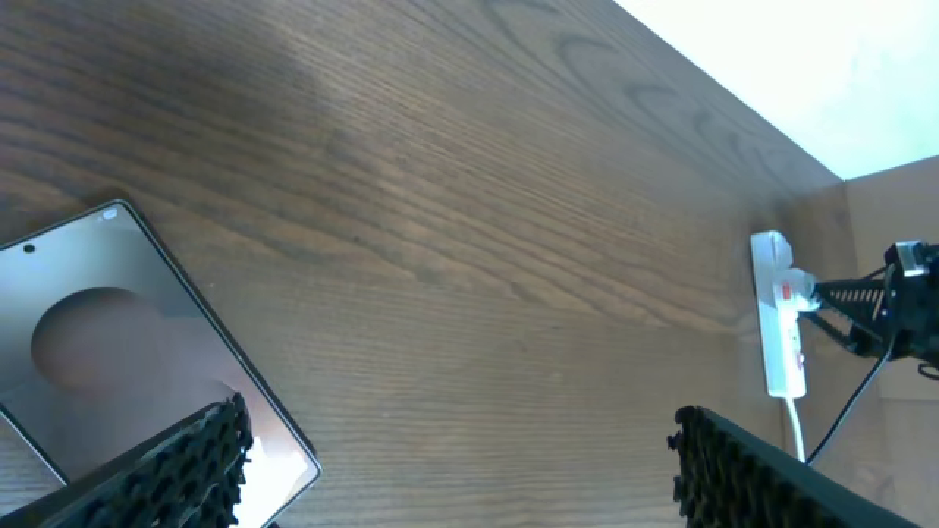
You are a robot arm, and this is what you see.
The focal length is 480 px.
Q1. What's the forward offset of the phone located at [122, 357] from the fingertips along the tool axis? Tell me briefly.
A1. I'd say 9.1 cm.

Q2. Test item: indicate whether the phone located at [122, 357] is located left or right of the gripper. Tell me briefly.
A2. The phone located at [122, 357]? left.

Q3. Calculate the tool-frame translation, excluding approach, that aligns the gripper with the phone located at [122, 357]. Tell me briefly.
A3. Shift 14.8 cm to the left and 5.1 cm down.

